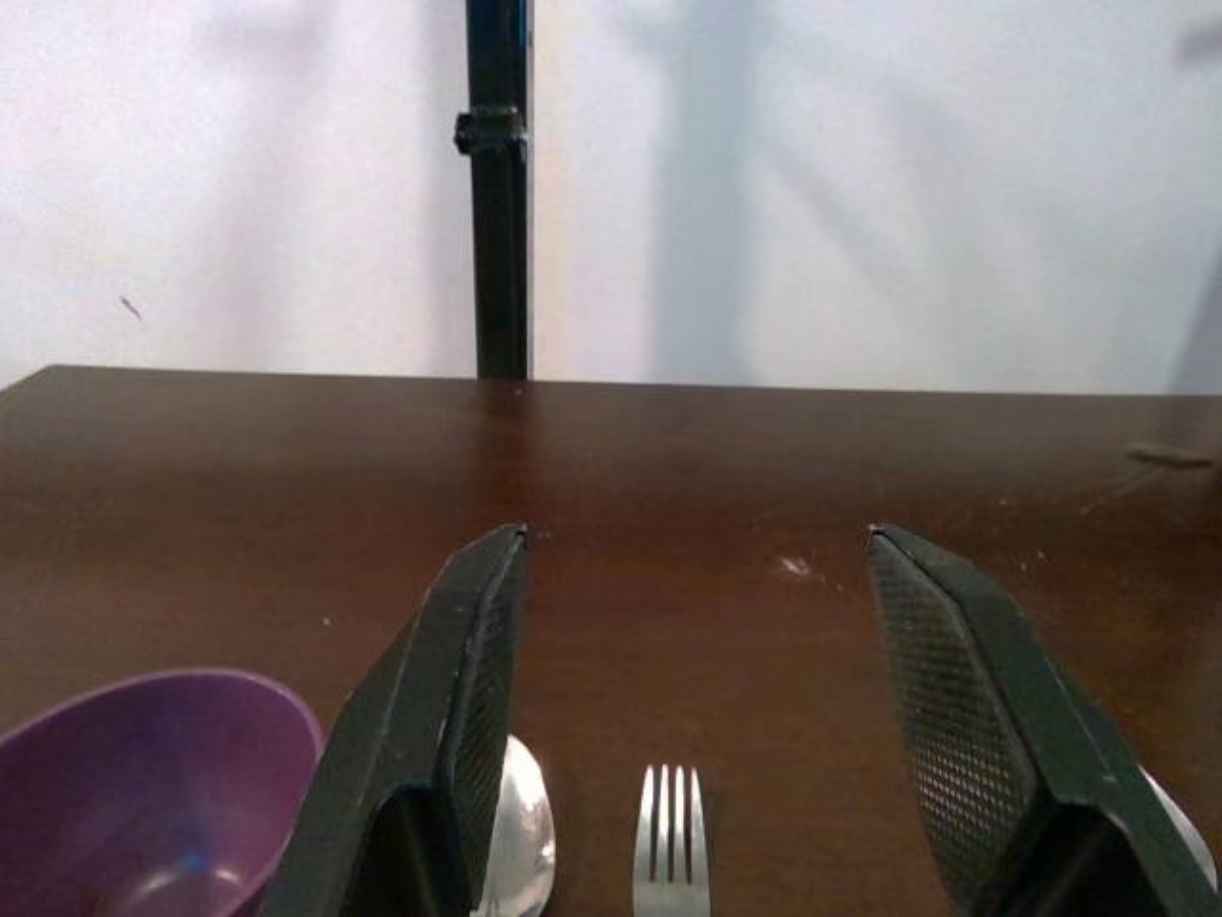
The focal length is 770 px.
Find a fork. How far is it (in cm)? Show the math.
Location: (671, 843)
Opposite edges: (636, 840), (707, 840)
Size in the image = 707 - 636 = 71 px
Actual size ≈ 2.3 cm
Depth = focal length × actual size / size in the image = 770 × 2.3 / 71 = 24.9 cm
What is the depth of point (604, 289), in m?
0.867
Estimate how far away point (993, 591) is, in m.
0.087
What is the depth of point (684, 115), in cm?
79.6
